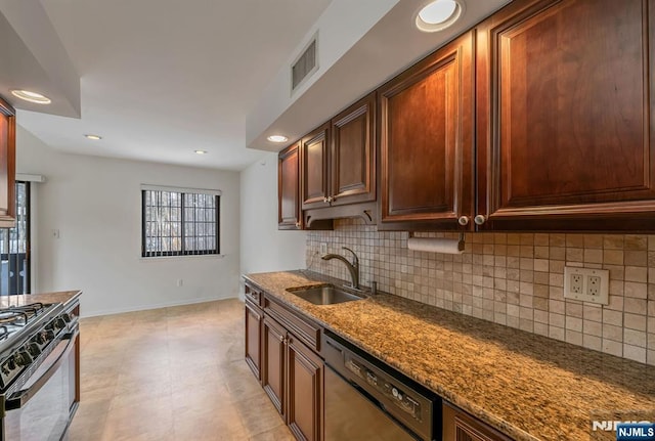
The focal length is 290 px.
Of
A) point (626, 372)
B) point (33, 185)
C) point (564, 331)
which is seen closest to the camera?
point (626, 372)

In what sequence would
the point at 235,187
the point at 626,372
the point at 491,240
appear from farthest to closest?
the point at 235,187
the point at 491,240
the point at 626,372

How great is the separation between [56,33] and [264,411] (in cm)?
270

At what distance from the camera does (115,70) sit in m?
1.93

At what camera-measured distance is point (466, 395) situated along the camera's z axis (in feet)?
2.60

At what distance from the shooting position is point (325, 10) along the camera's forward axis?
1.43 metres

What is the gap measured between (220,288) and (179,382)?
9.32 ft

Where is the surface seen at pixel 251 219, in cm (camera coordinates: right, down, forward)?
(-130, -2, 486)

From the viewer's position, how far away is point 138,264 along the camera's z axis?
466 centimetres

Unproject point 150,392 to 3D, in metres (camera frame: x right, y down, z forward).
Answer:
(-1.47, 1.43, 2.38)

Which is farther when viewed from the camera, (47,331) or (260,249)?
(260,249)

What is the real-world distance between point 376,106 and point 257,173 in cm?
335

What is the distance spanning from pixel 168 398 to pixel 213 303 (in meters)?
2.83

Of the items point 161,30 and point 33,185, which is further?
point 33,185

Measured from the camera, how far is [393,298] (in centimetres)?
182

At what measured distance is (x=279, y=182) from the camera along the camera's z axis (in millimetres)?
2834

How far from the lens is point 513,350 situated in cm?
106

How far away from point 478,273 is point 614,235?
0.53 metres

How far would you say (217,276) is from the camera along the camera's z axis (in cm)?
527

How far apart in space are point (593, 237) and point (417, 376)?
2.67ft

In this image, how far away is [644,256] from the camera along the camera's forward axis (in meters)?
0.93

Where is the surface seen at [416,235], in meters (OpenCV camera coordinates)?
(0.55, 0.09, 1.76)
